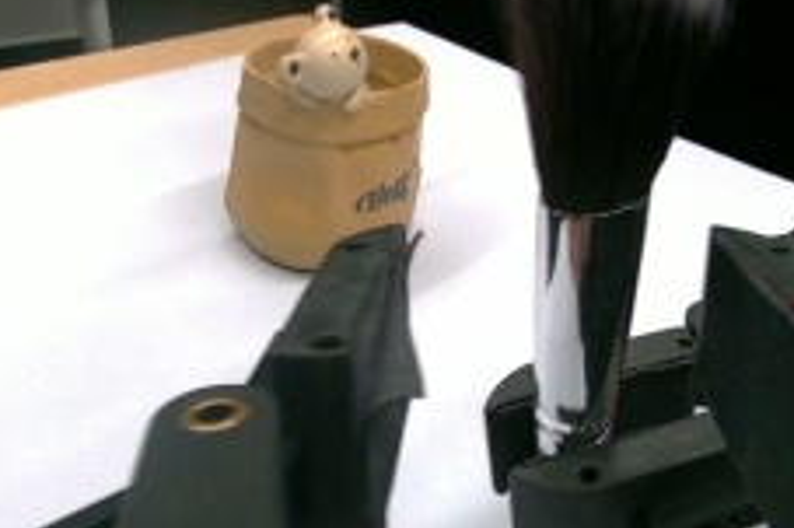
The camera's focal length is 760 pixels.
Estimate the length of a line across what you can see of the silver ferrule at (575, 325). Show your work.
Physical span: about 1.3 cm
Edge pixels: (538, 325), (628, 327)
Span in pixels = sqrt((628 - 538)^2 + (327 - 325)^2) = 90 px
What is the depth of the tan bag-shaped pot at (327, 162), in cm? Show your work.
Physical span: about 7.3 cm
Edge pixels: (237, 143), (418, 160)
Span in pixels = sqrt((418 - 237)^2 + (160 - 143)^2) = 182 px
Depth = focal length * physical span / span in pixels = 760 * 7.3 / 182 = 30.5 cm
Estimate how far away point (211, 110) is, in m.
0.436
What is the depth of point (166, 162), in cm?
38.1
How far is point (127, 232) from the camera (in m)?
0.326
